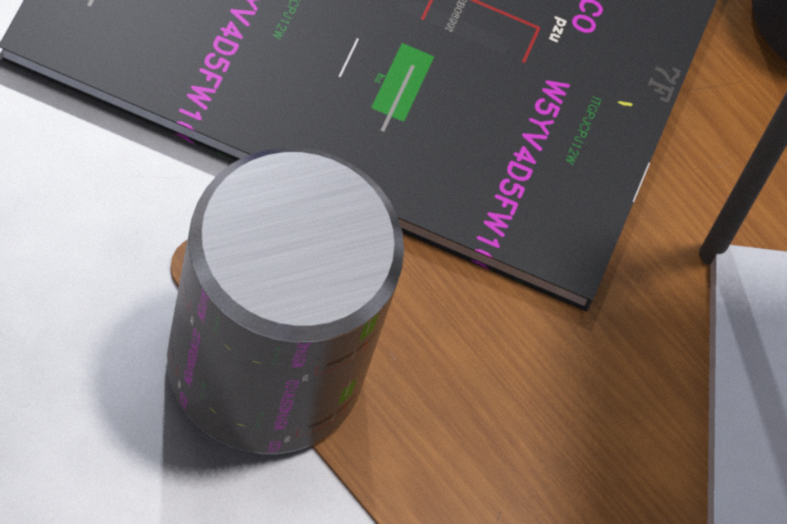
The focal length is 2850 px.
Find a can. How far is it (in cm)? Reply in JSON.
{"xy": [282, 298], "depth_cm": 95.9}
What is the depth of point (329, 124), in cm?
110.4
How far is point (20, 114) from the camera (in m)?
1.10
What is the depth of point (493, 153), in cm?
110.9
